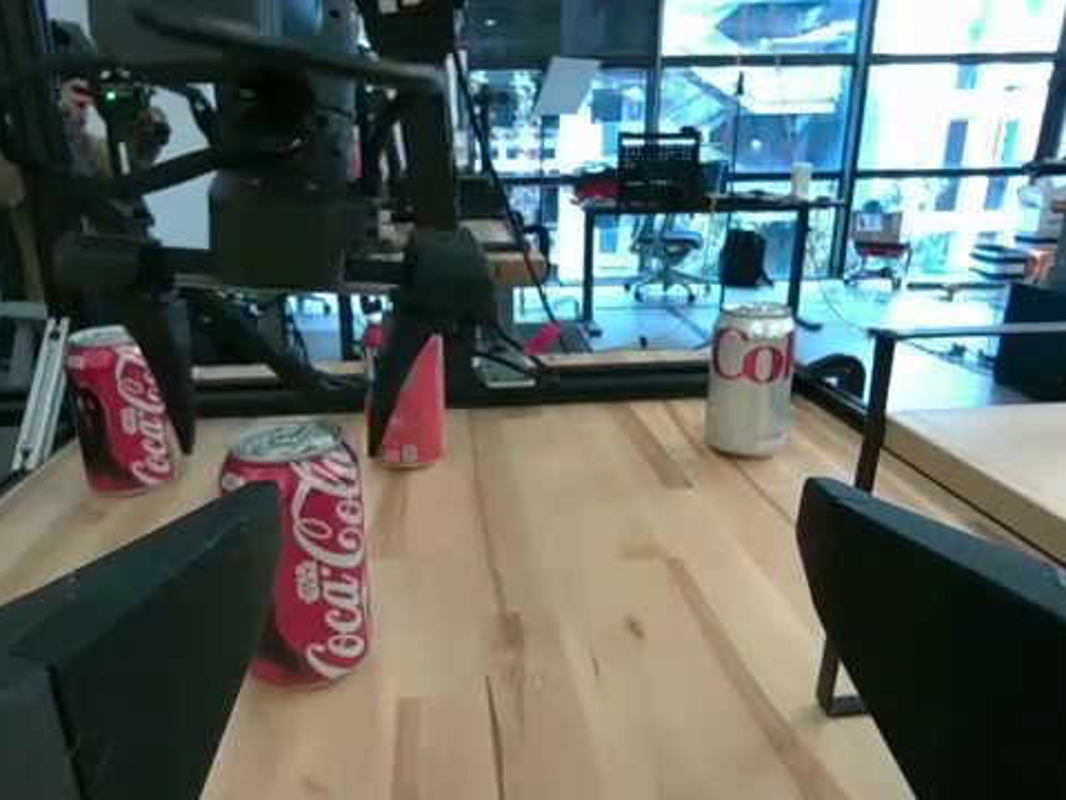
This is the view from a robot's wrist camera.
Carrying the red Coca-Cola can located at 294,454 to the white can located at 751,343 means a horizontal move to the right in the frame.
the depth move for the red Coca-Cola can located at 294,454 to reach the white can located at 751,343, relative to the camera, is farther
